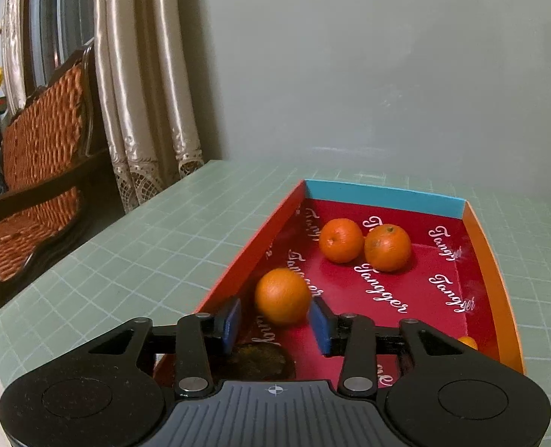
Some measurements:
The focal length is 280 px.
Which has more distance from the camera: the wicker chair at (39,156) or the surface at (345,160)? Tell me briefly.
The wicker chair at (39,156) is more distant.
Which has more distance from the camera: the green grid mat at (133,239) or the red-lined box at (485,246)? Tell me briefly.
The green grid mat is more distant.
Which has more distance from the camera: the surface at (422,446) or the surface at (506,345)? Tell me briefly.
The surface at (506,345) is more distant.
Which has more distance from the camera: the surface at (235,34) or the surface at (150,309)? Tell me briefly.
The surface at (235,34) is more distant.
